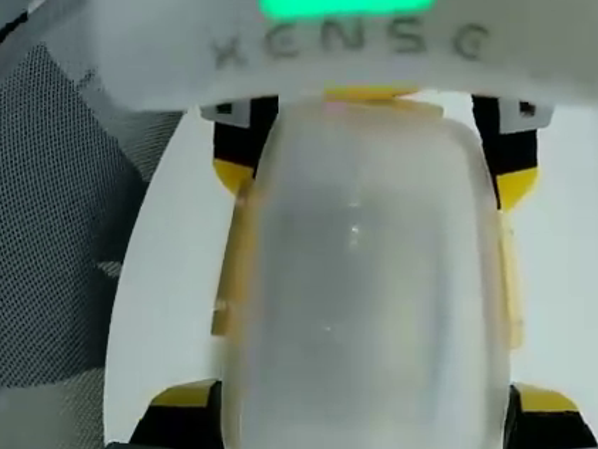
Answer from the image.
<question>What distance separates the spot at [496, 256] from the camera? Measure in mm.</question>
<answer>147 mm</answer>
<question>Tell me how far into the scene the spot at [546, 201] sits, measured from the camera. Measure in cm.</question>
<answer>19.5 cm</answer>
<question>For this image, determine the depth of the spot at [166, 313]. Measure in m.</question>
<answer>0.176 m</answer>
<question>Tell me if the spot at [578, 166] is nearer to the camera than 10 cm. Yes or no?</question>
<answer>No</answer>
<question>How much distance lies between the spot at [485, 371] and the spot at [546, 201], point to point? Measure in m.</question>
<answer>0.167 m</answer>
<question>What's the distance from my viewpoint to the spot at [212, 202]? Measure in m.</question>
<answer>0.206 m</answer>
